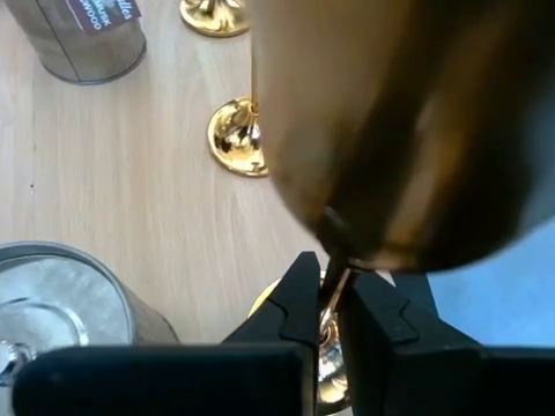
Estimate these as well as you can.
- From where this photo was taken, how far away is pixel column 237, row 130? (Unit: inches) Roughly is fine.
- It's roughly 10in from the lens.
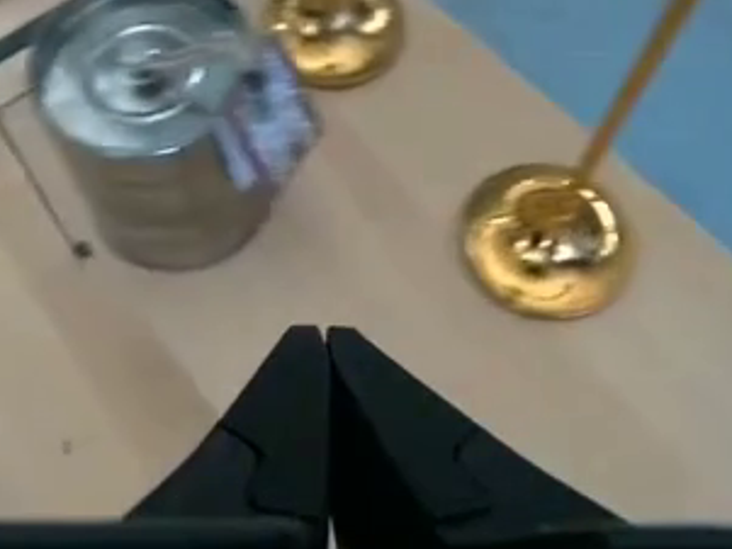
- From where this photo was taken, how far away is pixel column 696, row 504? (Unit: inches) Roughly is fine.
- It's roughly 11in from the lens.
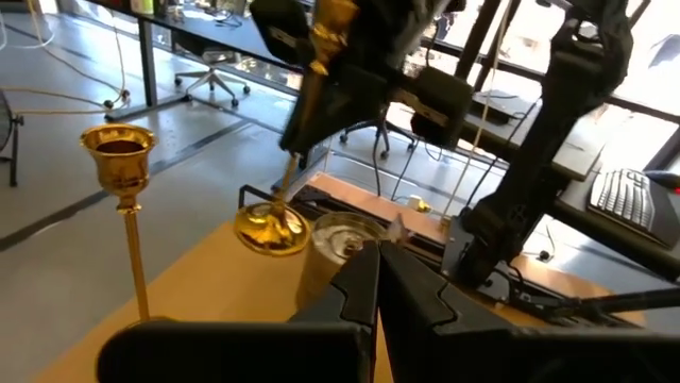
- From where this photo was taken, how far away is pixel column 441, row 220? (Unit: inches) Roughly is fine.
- It's roughly 31in from the lens.
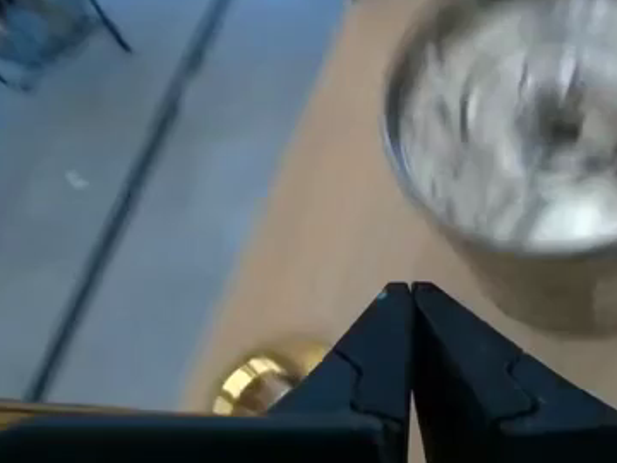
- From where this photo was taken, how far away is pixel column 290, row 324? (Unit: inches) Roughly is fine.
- It's roughly 9in from the lens.
